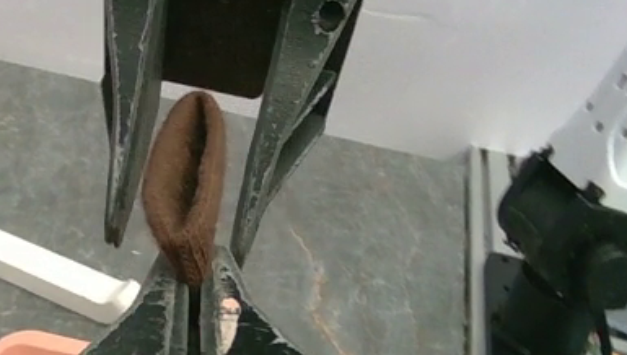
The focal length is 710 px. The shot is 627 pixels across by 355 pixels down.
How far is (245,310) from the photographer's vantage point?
10.6cm

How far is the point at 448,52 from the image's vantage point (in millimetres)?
777

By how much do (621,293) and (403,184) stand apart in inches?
11.31

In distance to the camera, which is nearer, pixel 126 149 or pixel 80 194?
pixel 126 149

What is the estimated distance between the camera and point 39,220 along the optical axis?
1.901 ft

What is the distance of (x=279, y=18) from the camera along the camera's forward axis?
0.774ft

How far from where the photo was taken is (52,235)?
56.9 centimetres

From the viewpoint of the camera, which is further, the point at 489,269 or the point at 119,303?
the point at 489,269

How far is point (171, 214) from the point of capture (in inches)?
5.24

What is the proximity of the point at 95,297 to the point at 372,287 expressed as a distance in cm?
22.7

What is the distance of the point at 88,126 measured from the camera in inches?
28.78

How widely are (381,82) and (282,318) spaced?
1.164ft

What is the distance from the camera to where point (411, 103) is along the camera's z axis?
0.81 meters

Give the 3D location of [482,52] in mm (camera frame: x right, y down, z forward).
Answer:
(174, -131, 773)

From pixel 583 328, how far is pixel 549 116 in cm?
33.1

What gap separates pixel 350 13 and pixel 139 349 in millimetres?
150

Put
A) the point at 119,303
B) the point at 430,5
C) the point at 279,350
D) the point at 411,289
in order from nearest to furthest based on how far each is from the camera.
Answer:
the point at 279,350 → the point at 119,303 → the point at 411,289 → the point at 430,5

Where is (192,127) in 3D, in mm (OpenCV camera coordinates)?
(-27, -11, 153)

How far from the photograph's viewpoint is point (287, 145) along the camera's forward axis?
0.755 feet

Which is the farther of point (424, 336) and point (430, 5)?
point (430, 5)

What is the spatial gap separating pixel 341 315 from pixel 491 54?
36.0cm

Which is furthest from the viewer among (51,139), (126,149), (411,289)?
(51,139)

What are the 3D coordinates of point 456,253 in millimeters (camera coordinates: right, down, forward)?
(124, 67, 653)
